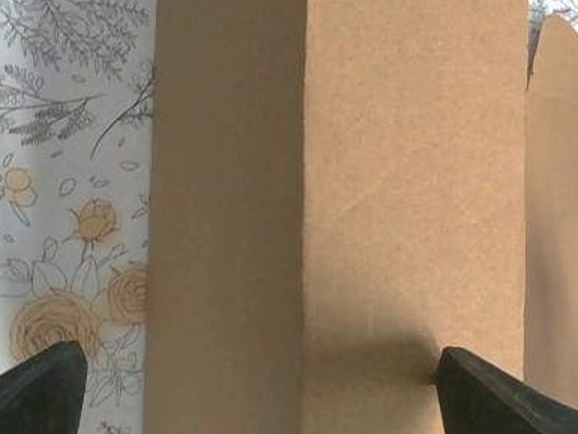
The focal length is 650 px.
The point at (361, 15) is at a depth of 14.5 cm.
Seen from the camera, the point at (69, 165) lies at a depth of 29.5 cm.
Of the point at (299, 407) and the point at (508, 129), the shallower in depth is the point at (299, 407).
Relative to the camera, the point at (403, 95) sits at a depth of 14.8 cm.
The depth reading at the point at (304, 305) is 13.7 cm.
